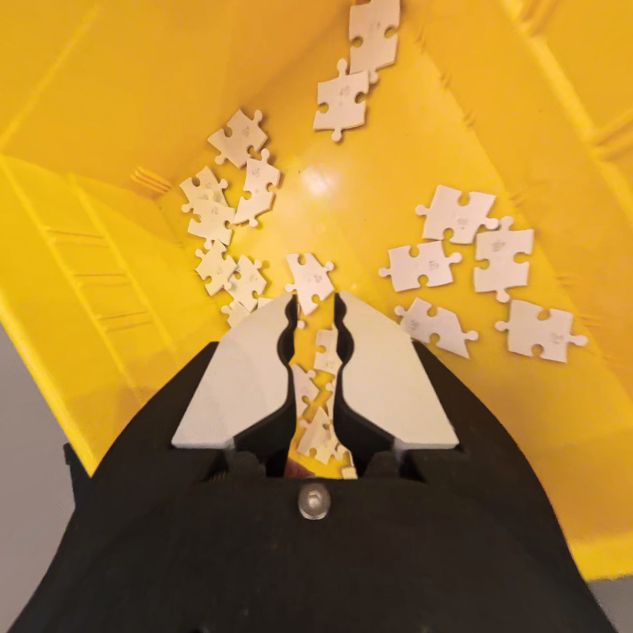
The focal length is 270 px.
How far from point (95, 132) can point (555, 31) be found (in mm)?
190

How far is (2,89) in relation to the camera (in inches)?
4.08

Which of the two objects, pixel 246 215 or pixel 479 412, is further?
pixel 246 215

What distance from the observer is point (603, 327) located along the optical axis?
0.122m

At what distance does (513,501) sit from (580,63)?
12.0 centimetres

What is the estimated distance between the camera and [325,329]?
169mm

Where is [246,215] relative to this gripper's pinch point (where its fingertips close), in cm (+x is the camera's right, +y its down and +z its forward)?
(-4.5, -5.4, 2.7)

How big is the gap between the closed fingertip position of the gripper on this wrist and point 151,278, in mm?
99

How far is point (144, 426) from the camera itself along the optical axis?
6.6 centimetres

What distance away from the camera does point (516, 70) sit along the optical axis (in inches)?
3.79

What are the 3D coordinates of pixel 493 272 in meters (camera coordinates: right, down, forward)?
(0.093, -0.023, 0.139)

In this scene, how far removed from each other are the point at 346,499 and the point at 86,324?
13.1 centimetres

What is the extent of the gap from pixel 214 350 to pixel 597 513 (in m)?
0.177

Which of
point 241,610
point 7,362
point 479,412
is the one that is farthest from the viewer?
point 7,362

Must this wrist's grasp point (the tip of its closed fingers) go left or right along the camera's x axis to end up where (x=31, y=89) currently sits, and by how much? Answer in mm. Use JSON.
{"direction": "left", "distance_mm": 116}

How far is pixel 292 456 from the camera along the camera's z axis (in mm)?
190

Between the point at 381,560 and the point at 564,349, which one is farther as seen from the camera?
the point at 564,349

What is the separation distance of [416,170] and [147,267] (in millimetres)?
163

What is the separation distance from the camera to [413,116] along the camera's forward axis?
0.140m

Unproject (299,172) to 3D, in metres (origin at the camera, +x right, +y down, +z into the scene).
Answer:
(-0.010, -0.087, 0.160)

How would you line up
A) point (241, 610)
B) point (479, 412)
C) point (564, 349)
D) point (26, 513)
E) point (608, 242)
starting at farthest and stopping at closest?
point (26, 513)
point (564, 349)
point (608, 242)
point (479, 412)
point (241, 610)

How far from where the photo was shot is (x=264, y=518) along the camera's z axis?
0.153 feet

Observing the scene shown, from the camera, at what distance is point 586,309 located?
126 mm

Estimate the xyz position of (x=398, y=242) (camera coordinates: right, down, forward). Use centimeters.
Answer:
(4.7, -4.2, 15.1)

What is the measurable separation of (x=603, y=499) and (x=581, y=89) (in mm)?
163

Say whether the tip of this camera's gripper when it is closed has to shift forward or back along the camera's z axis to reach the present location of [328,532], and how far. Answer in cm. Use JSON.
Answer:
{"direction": "back", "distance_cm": 9.8}

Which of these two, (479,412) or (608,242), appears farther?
(608,242)
